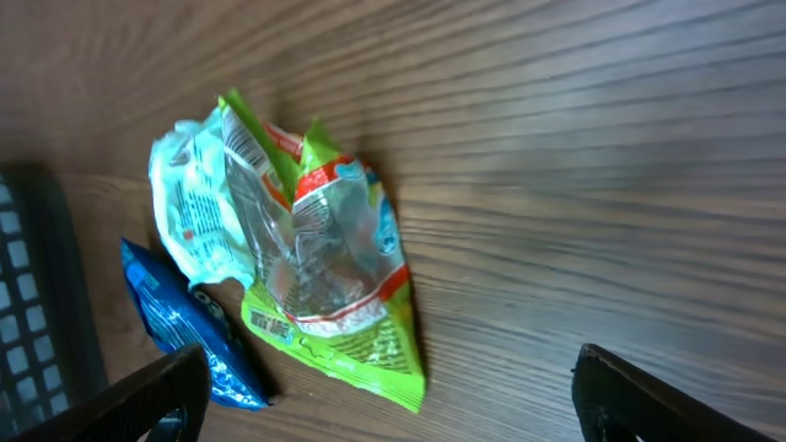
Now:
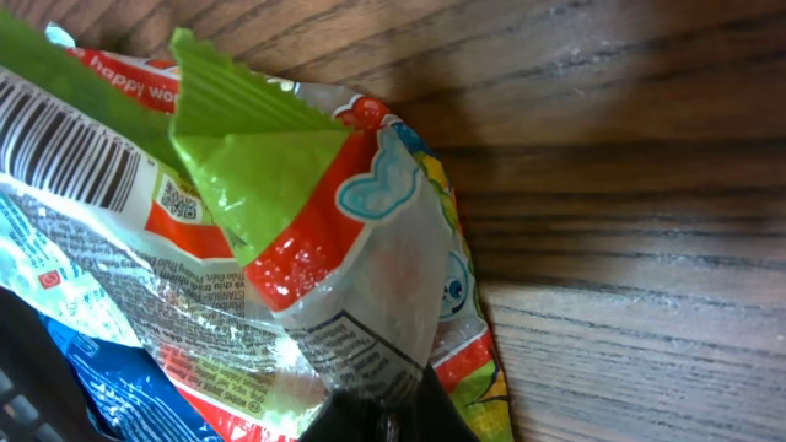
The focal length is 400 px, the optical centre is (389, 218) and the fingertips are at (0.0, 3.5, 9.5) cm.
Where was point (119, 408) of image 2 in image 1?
[162, 324]
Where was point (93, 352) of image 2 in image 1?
[155, 287]
